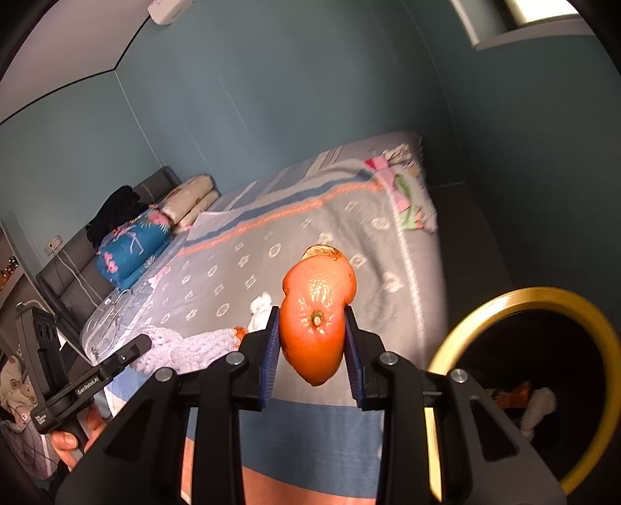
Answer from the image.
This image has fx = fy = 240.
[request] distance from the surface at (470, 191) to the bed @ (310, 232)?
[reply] roughly 126 cm
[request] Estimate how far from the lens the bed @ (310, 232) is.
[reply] roughly 67 cm
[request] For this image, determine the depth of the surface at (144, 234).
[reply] roughly 137 cm
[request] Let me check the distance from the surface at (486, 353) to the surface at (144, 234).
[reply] roughly 183 cm
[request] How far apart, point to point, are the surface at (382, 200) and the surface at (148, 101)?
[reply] roughly 262 cm
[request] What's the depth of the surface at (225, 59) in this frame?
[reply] roughly 130 cm
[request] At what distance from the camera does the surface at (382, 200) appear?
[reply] roughly 60 cm
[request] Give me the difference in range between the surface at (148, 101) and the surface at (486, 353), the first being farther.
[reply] roughly 145 cm
